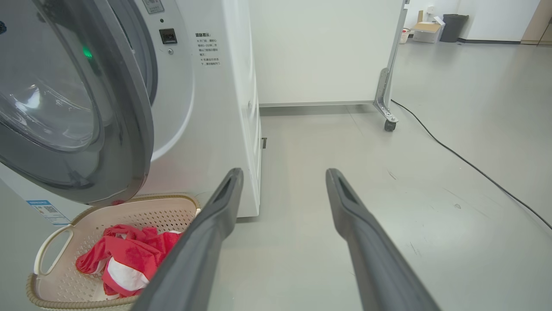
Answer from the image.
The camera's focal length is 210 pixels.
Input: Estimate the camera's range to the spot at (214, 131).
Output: It's roughly 36.6 cm from the lens.
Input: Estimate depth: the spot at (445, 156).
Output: I'd estimate 72.2 cm.
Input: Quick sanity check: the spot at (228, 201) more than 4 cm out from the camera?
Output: yep
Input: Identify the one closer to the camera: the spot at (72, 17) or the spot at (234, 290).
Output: the spot at (72, 17)
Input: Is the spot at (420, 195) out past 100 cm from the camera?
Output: nope
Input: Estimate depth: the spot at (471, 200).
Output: I'd estimate 56.6 cm.
